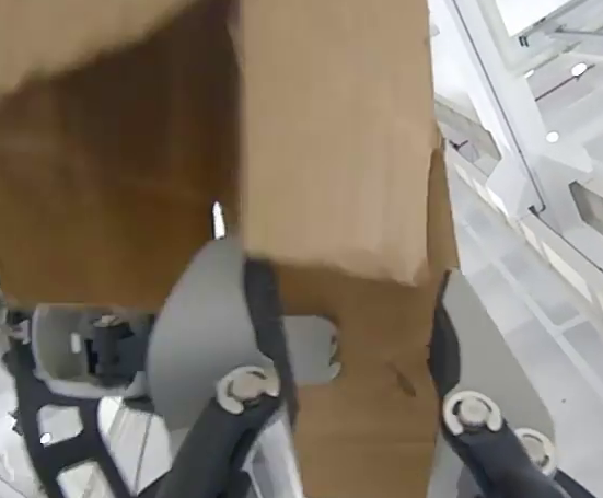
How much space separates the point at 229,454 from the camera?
7.9 cm

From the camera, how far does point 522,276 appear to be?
7.119 m

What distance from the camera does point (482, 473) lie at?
0.077 meters

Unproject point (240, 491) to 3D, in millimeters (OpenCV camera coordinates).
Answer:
(-10, 37, 79)

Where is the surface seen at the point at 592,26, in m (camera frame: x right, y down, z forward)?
(3.800, -2.933, 6.595)

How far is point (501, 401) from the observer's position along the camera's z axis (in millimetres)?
91

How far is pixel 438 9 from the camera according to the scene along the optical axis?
6.160 metres

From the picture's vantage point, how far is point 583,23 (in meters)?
6.662

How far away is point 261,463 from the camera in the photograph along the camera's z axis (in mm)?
85

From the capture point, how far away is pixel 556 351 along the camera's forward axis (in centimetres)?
609.7

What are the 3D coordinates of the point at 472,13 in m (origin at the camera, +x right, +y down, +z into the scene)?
(2.014, -2.787, 6.156)

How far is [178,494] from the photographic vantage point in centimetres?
7.4
